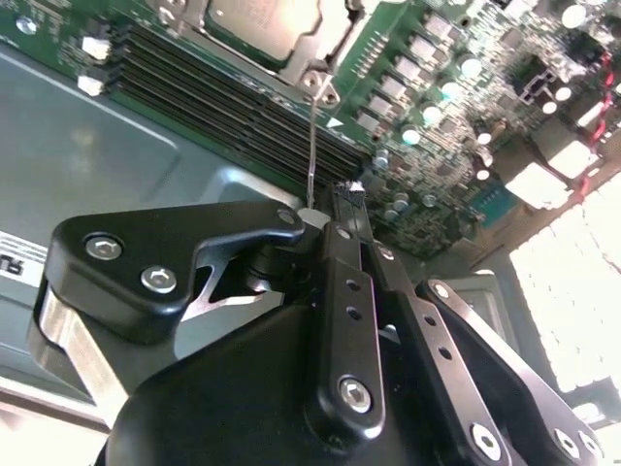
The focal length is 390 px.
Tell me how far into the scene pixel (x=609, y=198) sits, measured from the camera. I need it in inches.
around 6.4 in
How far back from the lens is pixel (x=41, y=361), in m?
around 0.081 m
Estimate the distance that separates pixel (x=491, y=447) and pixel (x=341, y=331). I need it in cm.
around 3.2 cm
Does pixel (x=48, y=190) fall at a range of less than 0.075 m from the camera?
no
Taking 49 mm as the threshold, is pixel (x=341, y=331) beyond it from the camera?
yes
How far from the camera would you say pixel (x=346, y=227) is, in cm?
around 12.7 cm
